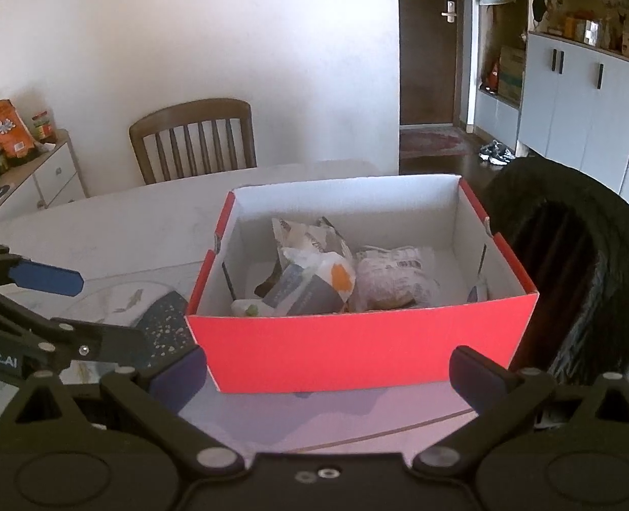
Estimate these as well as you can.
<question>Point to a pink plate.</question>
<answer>I don't see the pink plate anywhere in the frame.</answer>
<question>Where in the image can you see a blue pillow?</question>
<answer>I don't see a blue pillow.</answer>
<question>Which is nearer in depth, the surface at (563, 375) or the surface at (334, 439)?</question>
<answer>The surface at (334, 439).</answer>
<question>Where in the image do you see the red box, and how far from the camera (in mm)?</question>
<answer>(363, 345), 289 mm</answer>
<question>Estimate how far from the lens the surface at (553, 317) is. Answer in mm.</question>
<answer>538 mm.</answer>
